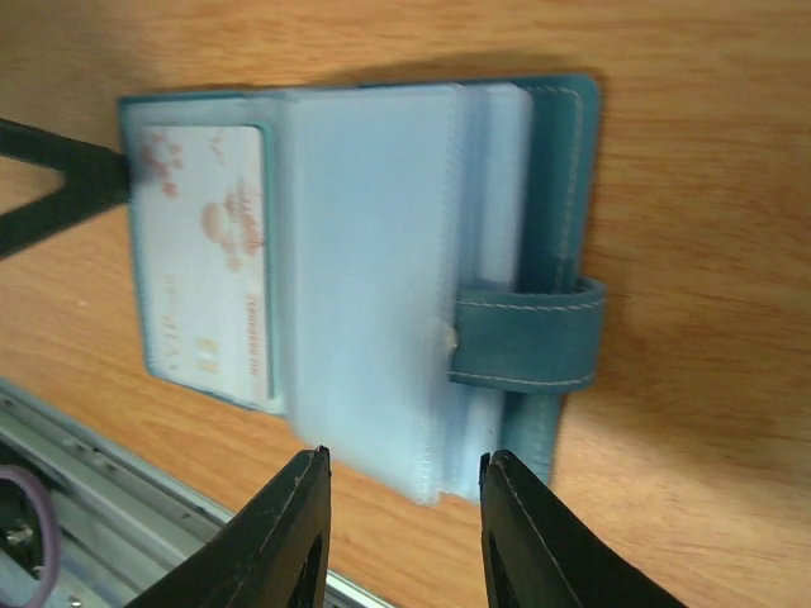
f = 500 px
In the plane perpendicular to the gripper's axis, the tool must move to align with the card holder at 432,317 by 1 centimeter to the right and 2 centimeters up.
The fingertips would draw level with the card holder at 432,317 after a forward move of 2 centimeters.
